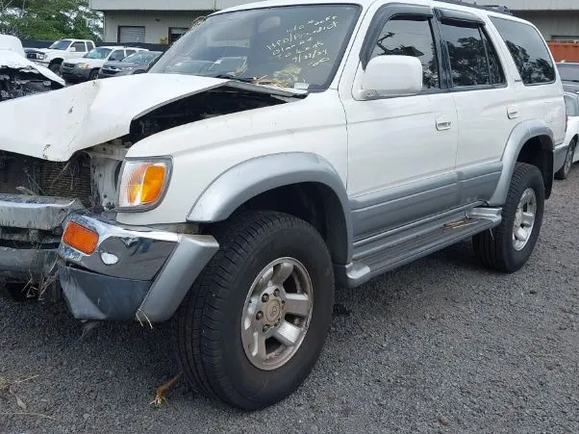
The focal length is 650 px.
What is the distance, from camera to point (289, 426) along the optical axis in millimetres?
2907

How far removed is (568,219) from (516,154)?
288cm

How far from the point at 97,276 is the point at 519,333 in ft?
8.82

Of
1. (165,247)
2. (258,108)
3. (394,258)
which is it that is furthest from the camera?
(394,258)

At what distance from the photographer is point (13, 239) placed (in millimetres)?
2878

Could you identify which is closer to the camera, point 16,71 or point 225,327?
point 225,327

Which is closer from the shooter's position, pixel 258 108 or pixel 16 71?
pixel 258 108

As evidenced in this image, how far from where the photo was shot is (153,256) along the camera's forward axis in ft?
8.30

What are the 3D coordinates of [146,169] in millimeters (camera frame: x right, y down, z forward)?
(-571, -188, 2571)

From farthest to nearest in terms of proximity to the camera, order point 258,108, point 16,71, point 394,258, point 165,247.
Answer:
point 16,71 > point 394,258 > point 258,108 > point 165,247

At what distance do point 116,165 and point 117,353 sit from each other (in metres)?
1.12

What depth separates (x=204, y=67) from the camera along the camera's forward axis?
3832 millimetres

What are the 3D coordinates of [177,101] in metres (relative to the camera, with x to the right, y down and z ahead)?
(-0.54, -0.56, 3.11)

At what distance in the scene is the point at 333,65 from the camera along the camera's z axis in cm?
345

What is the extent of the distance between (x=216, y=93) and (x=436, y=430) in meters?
1.91

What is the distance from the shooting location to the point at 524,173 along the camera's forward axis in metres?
5.11

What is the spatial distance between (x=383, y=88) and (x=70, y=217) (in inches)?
64.7

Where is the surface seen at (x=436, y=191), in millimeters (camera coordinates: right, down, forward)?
(895, -161, 4066)

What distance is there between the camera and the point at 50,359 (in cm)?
329

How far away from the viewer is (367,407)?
3103 millimetres

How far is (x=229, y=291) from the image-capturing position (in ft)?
8.75

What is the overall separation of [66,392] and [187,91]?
4.91 ft

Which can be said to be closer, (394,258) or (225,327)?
(225,327)
